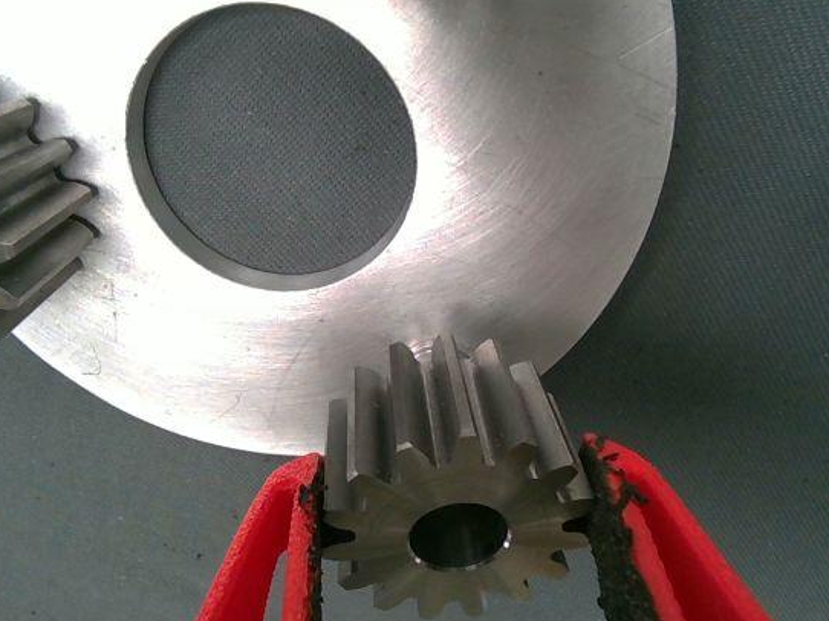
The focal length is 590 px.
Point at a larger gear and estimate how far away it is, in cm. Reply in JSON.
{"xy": [458, 485], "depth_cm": 8.3}
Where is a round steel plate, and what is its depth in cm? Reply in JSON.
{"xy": [533, 61], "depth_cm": 9.5}
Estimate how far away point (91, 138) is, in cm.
10.0
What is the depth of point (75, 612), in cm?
17.6
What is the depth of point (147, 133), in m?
0.11
